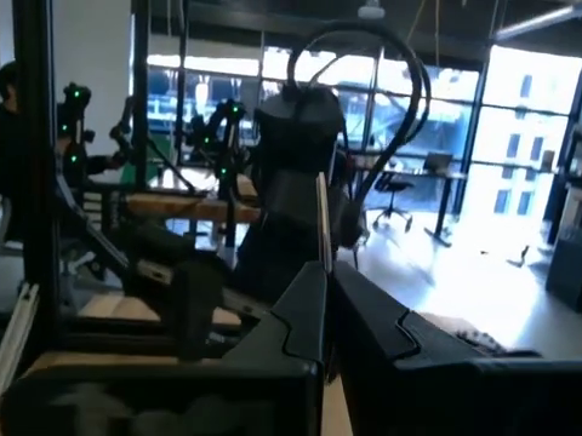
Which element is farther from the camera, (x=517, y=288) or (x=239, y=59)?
(x=239, y=59)

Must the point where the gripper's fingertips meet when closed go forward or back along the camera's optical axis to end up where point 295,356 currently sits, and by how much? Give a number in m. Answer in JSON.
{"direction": "back", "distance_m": 0.050}

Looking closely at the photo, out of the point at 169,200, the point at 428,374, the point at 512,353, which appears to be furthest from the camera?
the point at 169,200

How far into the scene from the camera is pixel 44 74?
0.49 m

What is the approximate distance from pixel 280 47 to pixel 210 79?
2.695ft

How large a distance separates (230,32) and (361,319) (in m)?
4.55

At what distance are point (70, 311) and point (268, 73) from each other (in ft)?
13.11

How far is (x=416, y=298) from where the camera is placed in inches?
112.41

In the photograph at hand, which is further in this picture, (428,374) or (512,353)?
(512,353)

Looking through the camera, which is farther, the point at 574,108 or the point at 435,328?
the point at 574,108

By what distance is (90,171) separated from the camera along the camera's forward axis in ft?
5.67

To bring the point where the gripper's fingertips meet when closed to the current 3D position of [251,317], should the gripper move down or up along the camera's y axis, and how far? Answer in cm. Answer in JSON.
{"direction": "down", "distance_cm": 4.6}

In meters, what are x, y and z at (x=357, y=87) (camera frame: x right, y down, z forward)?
(0.736, -1.449, 4.353)

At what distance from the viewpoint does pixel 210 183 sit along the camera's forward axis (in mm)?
1889

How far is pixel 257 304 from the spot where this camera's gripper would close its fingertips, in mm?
149

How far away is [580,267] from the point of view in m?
2.86

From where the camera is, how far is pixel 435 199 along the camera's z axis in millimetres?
4457

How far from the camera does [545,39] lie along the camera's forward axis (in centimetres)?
427.0

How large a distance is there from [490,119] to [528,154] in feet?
1.98

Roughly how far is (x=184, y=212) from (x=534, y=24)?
4.31 m

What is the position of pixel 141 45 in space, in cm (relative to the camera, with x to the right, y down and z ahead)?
(-62.2, -71.9, 163.6)

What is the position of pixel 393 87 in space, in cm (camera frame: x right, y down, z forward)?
(113.8, -144.7, 433.6)

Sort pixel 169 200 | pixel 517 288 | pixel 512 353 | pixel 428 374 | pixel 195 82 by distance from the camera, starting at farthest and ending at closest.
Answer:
pixel 195 82 > pixel 517 288 > pixel 169 200 > pixel 512 353 > pixel 428 374

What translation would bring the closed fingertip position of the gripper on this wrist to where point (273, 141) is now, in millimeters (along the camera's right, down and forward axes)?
(-24, -71, 164)

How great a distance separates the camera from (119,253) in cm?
56.3

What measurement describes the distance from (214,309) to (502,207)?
5017 mm

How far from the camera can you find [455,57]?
4.34m
